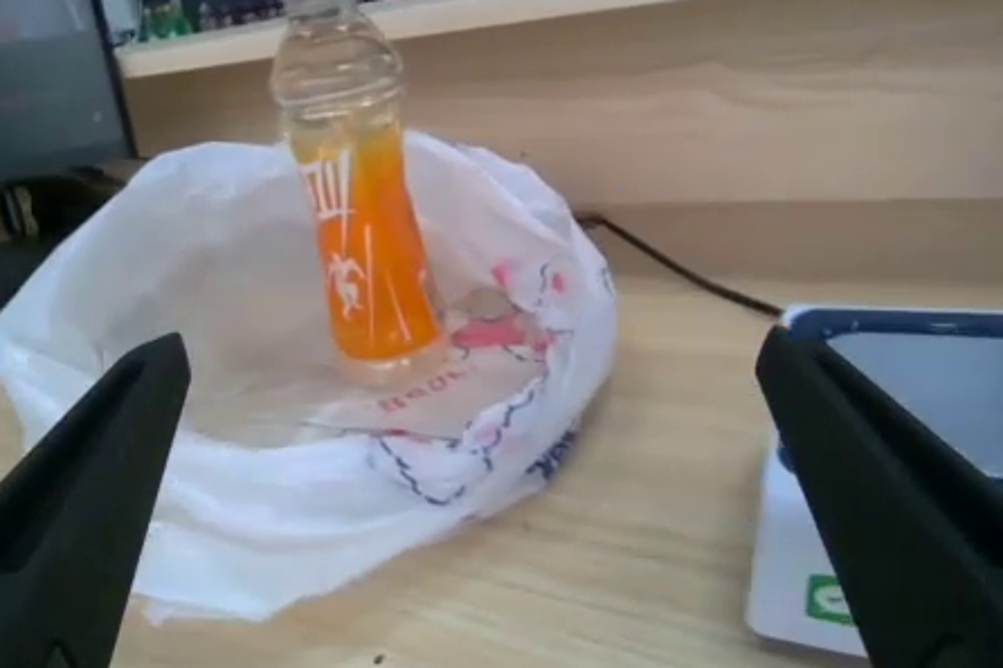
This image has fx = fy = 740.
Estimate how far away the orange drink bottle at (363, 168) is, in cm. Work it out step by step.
Real span ≈ 5.3 cm
Endpoints: (301, 178), (403, 163)
Span in pixels = √((403 - 301)² + (178 - 163)²) = 103 px
Depth = focal length × real span / span in pixels = 740 × 5.3 / 103 = 38.1 cm
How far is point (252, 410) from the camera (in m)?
0.42
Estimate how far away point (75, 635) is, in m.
0.08
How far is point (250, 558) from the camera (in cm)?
28.2
